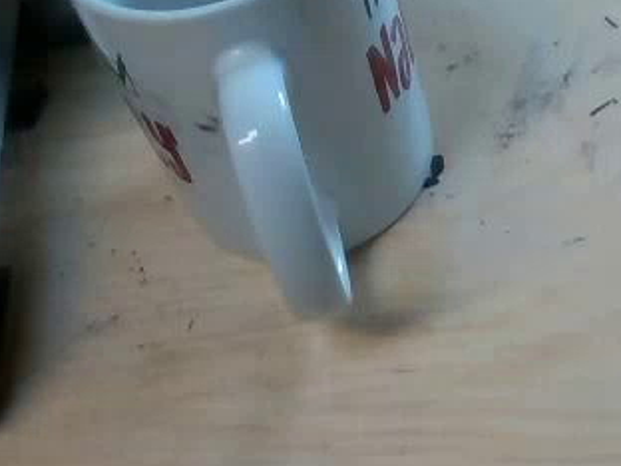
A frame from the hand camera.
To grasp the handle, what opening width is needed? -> about 17 mm
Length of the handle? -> about 68 mm
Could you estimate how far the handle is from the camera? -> about 284 mm
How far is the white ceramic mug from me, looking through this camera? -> about 295 mm
